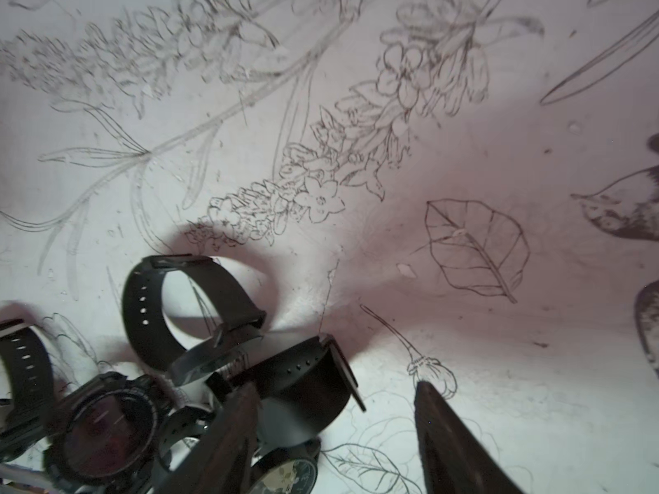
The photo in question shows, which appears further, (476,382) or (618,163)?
(476,382)

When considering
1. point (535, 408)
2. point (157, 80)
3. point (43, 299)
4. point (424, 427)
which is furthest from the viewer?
point (43, 299)

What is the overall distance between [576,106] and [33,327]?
0.33 m

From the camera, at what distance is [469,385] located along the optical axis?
123 mm

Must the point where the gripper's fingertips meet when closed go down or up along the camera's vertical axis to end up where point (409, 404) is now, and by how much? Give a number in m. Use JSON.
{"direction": "down", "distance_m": 0.021}

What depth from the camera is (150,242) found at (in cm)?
15.8

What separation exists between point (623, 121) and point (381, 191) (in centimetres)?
8.3

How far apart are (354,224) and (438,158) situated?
4.2cm

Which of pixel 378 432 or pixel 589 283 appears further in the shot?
pixel 378 432

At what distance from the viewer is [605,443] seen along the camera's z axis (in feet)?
0.37

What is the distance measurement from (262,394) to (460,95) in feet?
0.43

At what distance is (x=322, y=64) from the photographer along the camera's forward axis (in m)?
0.11

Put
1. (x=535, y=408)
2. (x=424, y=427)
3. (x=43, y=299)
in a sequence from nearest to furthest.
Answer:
(x=424, y=427)
(x=535, y=408)
(x=43, y=299)

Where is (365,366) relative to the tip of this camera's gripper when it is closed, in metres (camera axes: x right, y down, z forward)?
(0.015, 0.005, 0.040)

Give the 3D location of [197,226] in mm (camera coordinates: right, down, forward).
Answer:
(-69, -10, 147)

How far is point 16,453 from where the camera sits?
0.19 metres

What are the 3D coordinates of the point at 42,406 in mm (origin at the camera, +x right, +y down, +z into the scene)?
(-189, 98, 188)

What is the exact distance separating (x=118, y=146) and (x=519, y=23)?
190 millimetres

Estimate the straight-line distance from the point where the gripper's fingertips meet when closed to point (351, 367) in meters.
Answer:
0.04

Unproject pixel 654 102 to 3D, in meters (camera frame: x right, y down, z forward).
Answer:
(0.106, -0.044, 0.088)

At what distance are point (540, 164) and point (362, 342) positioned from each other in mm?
100

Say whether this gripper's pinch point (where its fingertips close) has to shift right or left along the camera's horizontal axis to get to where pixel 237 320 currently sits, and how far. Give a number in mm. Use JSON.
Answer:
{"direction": "left", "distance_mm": 41}

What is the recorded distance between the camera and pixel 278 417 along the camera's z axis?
107mm

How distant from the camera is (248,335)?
128 mm

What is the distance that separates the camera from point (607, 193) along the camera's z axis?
0.314 feet

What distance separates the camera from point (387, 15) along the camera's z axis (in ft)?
0.34

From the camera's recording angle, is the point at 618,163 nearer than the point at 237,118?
Yes
